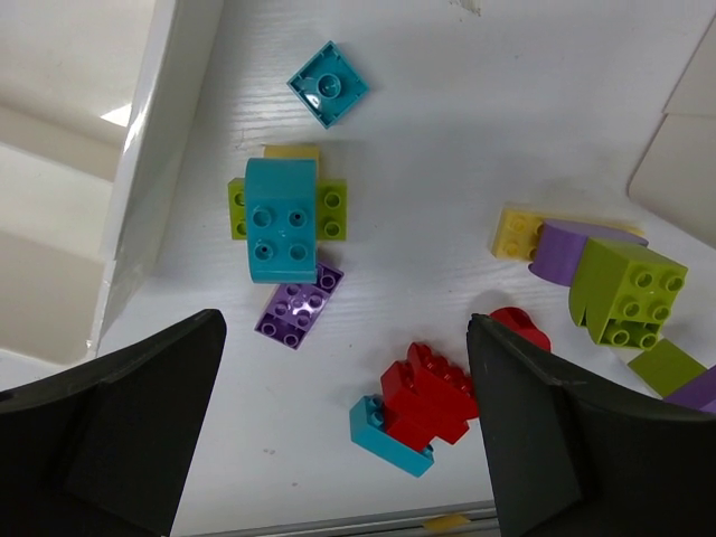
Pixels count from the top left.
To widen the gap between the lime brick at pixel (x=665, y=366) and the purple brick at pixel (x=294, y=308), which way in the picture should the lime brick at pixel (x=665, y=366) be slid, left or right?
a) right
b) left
a)
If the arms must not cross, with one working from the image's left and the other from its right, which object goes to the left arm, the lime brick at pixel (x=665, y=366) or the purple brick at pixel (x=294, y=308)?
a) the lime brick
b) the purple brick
b)
